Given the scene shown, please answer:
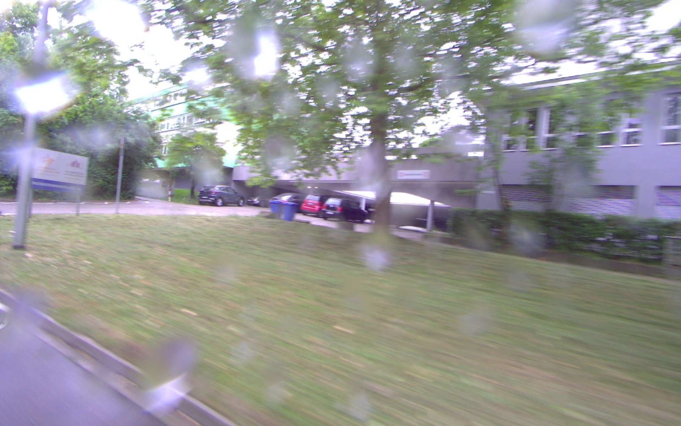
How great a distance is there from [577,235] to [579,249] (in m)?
0.51

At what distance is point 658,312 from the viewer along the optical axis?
239 inches

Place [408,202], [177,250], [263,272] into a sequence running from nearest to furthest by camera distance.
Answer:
[263,272] < [177,250] < [408,202]

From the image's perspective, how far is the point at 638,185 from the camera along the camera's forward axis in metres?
14.3

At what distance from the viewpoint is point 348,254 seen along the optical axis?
8.90 metres

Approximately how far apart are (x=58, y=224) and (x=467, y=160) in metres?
15.1

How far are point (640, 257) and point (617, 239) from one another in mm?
2333

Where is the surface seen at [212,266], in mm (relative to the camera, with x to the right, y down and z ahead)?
(-2468, 807, 6654)

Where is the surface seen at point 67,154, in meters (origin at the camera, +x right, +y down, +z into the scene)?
(-8.84, -2.09, 11.26)

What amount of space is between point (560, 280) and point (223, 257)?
291 inches

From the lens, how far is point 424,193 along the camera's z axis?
25.6 meters

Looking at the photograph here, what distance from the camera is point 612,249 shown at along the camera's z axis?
12.9 meters

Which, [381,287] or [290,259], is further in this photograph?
[290,259]

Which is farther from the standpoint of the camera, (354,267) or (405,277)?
(354,267)

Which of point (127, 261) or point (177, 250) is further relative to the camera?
point (177, 250)

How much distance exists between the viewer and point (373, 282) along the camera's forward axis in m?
6.40

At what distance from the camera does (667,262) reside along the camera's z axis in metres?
11.9

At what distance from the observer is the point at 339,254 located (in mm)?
8930

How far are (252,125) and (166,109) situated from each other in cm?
419

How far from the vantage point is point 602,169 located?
15.1m

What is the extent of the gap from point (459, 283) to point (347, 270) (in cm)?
225

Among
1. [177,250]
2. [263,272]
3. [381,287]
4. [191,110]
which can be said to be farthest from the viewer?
[177,250]

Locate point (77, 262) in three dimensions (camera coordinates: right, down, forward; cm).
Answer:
(-449, 65, 593)
